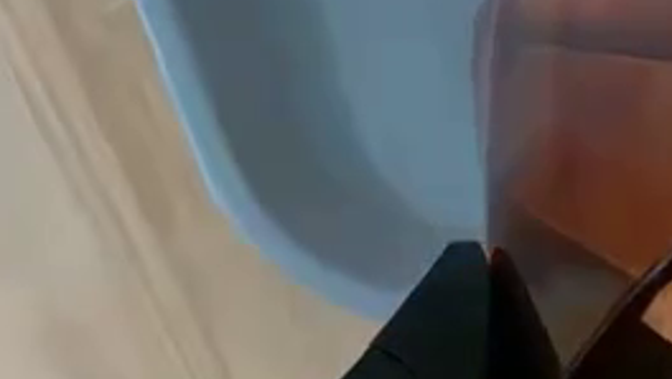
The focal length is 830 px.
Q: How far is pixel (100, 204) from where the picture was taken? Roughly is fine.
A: 23 cm
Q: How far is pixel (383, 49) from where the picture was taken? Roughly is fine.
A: 21 cm
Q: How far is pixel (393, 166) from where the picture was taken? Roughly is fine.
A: 22 cm
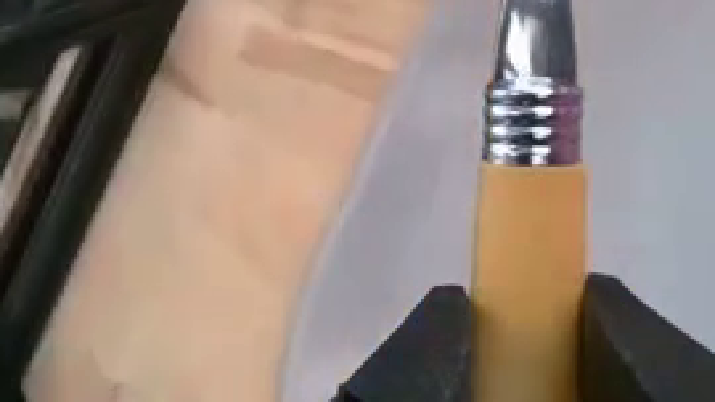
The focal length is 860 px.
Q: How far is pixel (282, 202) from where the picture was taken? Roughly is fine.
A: 33 cm
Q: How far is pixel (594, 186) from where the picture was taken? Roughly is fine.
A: 21 cm
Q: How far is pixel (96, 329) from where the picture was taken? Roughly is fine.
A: 43 cm
